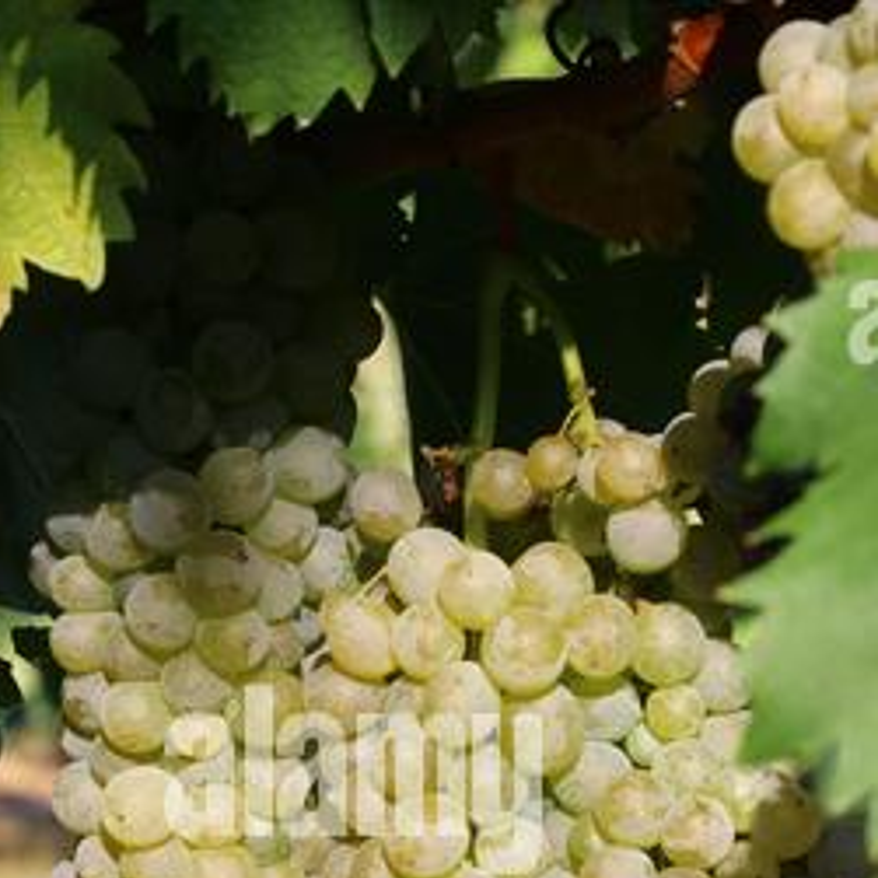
the vine stem at column 487, row 376 vs pixel column 816, row 92 depth delta: 13.6 centimeters
pixel column 806, row 715 vs pixel column 211, row 606 farther: Pixel column 211, row 606
range pixel column 806, row 715 to the vine stem at column 487, row 376: 19.5 centimeters
